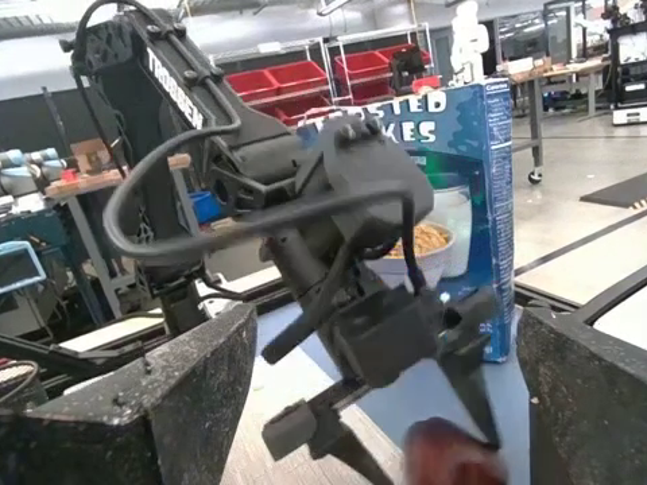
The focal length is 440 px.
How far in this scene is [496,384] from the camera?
399 mm

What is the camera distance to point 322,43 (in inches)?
175.49

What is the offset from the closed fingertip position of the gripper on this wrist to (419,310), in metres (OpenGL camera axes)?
(0.039, -0.019, -0.134)

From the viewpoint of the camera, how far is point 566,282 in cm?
208.0

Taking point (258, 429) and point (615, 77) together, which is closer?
point (258, 429)

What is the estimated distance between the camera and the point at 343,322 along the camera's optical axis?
0.247 m

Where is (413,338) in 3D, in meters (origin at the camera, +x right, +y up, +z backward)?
(0.051, -0.054, -0.243)

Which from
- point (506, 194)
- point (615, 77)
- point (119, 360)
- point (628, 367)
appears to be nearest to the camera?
point (628, 367)

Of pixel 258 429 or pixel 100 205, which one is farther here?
pixel 100 205

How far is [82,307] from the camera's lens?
2.890m

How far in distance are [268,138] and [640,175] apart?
3.867 metres

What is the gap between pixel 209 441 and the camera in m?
0.079

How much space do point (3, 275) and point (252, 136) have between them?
8.574ft

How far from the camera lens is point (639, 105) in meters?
4.466

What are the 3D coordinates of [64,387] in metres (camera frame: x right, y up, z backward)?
(-0.336, -0.188, -0.572)

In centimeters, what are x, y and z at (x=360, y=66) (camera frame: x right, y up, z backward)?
(38.6, 181.7, -448.6)

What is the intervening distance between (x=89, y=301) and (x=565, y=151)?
4510 millimetres

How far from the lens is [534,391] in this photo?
94 millimetres

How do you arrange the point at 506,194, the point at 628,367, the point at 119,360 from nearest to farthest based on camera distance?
the point at 628,367, the point at 506,194, the point at 119,360

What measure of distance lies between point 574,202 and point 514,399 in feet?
10.422

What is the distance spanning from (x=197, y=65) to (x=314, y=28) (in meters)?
4.678

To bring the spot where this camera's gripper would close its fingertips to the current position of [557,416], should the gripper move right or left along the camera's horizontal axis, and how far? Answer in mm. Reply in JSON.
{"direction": "right", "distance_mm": 33}

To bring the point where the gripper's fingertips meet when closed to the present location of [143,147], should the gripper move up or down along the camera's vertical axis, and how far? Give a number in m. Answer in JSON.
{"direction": "up", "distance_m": 0.117}

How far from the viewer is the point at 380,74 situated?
4.484 m

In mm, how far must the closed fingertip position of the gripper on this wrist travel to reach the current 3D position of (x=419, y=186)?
161

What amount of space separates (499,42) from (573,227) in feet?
9.490
